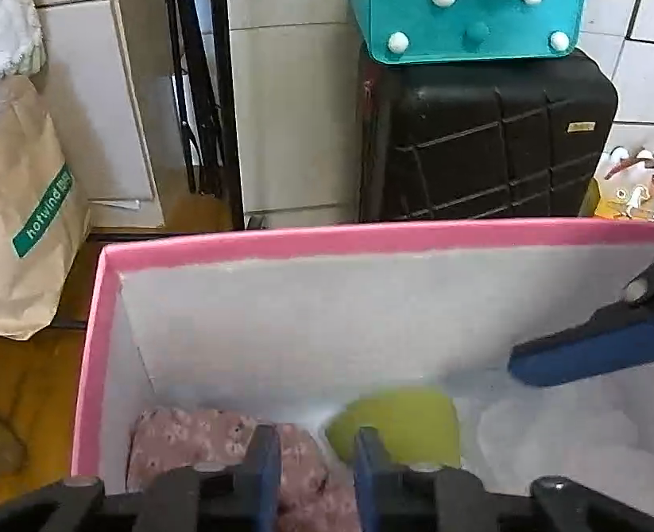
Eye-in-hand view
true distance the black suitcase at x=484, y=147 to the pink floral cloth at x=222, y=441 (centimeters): 65.7
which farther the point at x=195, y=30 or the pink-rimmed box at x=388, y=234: point at x=195, y=30
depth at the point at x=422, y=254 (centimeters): 18.9
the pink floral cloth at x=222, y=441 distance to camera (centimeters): 19.0
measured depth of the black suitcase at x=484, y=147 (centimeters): 76.0
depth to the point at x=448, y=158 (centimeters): 76.9
